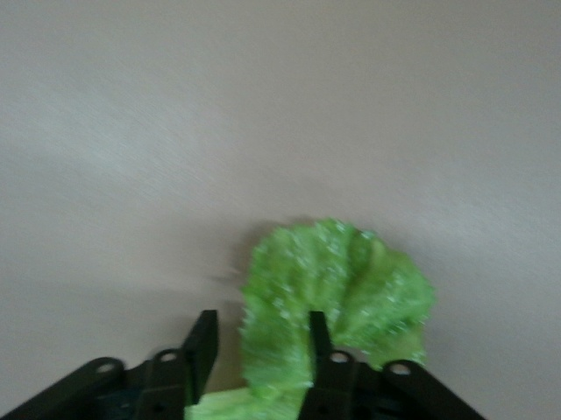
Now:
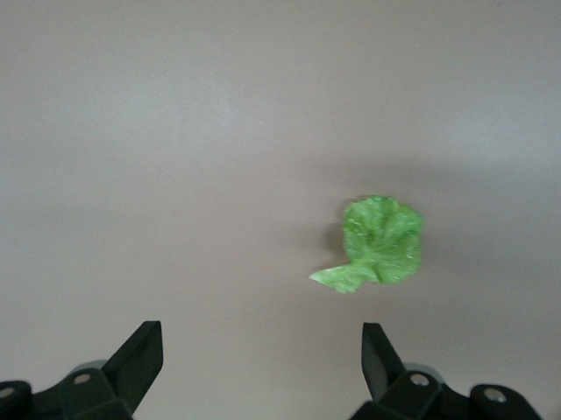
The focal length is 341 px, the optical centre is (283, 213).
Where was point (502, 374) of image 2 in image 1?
out of view
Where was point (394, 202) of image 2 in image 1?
[374, 245]
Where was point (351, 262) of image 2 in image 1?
[255, 389]
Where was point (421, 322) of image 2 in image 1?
out of view
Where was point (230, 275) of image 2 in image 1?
out of view
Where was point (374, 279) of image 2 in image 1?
out of view
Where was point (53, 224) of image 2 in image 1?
out of view
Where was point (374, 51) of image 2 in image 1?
out of view
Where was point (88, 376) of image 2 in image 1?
on the gripper
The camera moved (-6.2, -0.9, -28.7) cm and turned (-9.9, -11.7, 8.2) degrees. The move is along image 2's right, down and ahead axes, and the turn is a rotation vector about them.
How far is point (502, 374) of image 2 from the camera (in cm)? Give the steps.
In image 1: out of view, so can't triangulate
Estimated depth: about 51.1 cm
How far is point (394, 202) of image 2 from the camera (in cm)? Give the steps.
In image 1: (374, 245)
Lens distortion: small
With the camera's turn undone = (374, 245) rotated by (9.9, 11.7, -8.2) degrees = (454, 166)
Shift in x = 454 - 394 = 60 px
Pixels from centre = 454 - 283 = 171 px
Depth = (focal length * move right - pixels from centre * move ahead) / shift = (341 * (-6.2) - 171 * (-28.7)) / 60 = (-2114.2 - (-4907.7)) / 60 = 2793.5 / 60 = 46.6 cm
